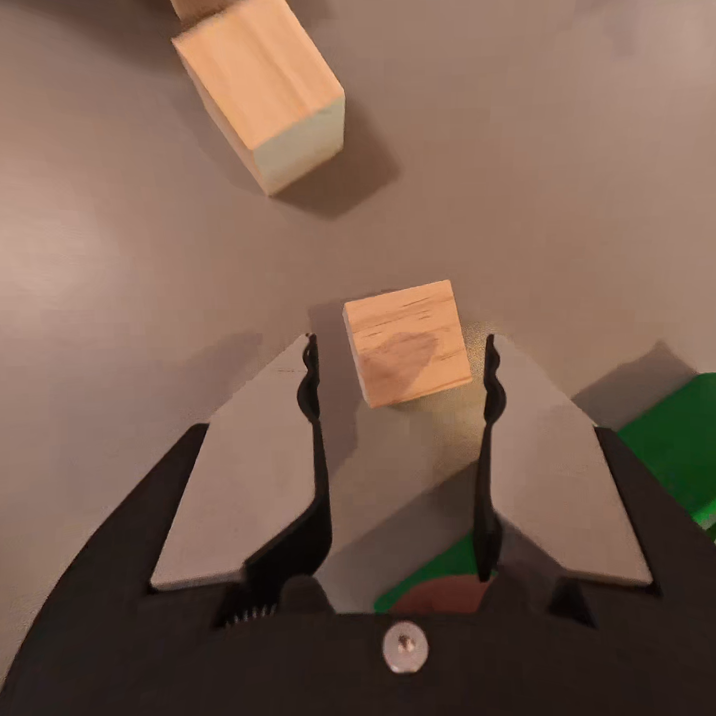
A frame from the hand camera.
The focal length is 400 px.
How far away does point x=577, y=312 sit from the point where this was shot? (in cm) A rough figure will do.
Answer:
24 centimeters
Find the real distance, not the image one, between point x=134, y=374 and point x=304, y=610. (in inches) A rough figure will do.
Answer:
8 inches
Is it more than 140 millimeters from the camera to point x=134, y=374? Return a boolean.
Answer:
True
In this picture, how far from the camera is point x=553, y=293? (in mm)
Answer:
238 millimeters
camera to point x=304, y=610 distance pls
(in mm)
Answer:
56 millimeters
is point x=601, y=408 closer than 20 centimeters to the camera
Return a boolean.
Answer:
False
